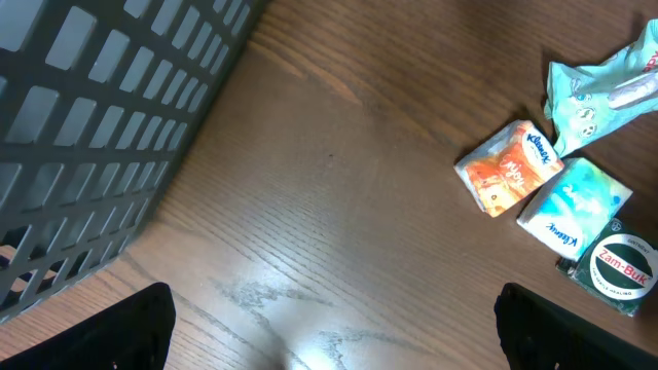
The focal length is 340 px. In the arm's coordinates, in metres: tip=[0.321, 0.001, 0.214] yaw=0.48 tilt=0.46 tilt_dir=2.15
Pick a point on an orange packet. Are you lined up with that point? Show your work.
Orange packet: at (512, 163)
Going straight down, the gripper lands at: (340, 221)
Gap right in the image ≈ 0.141 m
Gap up in the image ≈ 0.053 m
Image right, in the arm's axes = (cos(yaw), sin(yaw)) = (cos(0.48), sin(0.48)) = (0.887, 0.462)
Image up, in the arm's axes = (-sin(yaw), cos(yaw)) = (-0.462, 0.887)
Move = gap right * image right + gap up * image up = 0.141 * (0.887, 0.462) + 0.053 * (-0.462, 0.887) = (0.101, 0.112) m
New position = tip + move = (0.321, 0.001) + (0.101, 0.112) = (0.422, 0.113) m
Length of the move = sqrt(0.101^2 + 0.112^2) = 0.151 m
Lined up (within 0.02 m)? 0.151 >= 0.02, so no
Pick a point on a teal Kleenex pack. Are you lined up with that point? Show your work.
Teal Kleenex pack: at (574, 206)
Going straight down, the gripper lands at: (340, 221)
Gap right in the image ≈ 0.194 m
Gap up in the image ≈ 0.019 m
Image right, in the arm's axes = (cos(yaw), sin(yaw)) = (cos(0.48), sin(0.48)) = (0.887, 0.462)
Image up, in the arm's axes = (-sin(yaw), cos(yaw)) = (-0.462, 0.887)
Move = gap right * image right + gap up * image up = 0.194 * (0.887, 0.462) + 0.019 * (-0.462, 0.887) = (0.163, 0.106) m
New position = tip + move = (0.321, 0.001) + (0.163, 0.106) = (0.484, 0.107) m
Length of the move = sqrt(0.163^2 + 0.106^2) = 0.194 m
Lined up (within 0.02 m)? 0.194 >= 0.02, so no
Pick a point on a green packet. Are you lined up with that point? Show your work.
Green packet: at (613, 271)
Going straight down, the gripper lands at: (340, 221)
Gap right in the image ≈ 0.230 m
Gap up in the image ≈ -0.036 m
Image right, in the arm's axes = (cos(yaw), sin(yaw)) = (cos(0.48), sin(0.48)) = (0.887, 0.462)
Image up, in the arm's axes = (-sin(yaw), cos(yaw)) = (-0.462, 0.887)
Move = gap right * image right + gap up * image up = 0.230 * (0.887, 0.462) + (-0.036) * (-0.462, 0.887) = (0.221, 0.074) m
New position = tip + move = (0.321, 0.001) + (0.221, 0.074) = (0.542, 0.075) m
Length of the move = sqrt(0.221^2 + 0.074^2) = 0.233 m
Lined up (within 0.02 m)? 0.233 >= 0.02, so no
